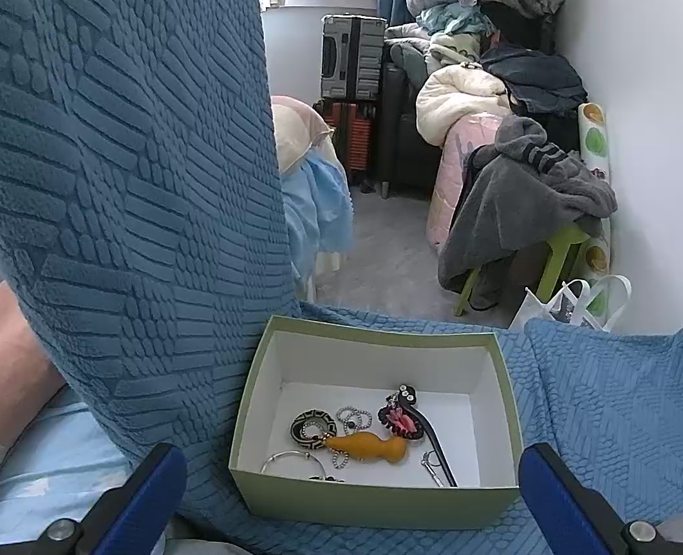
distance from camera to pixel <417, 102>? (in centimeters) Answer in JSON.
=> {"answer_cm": 142.4}
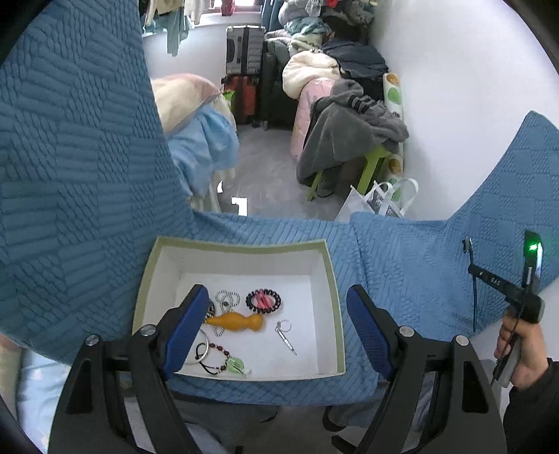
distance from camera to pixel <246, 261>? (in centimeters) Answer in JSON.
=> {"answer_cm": 31.7}
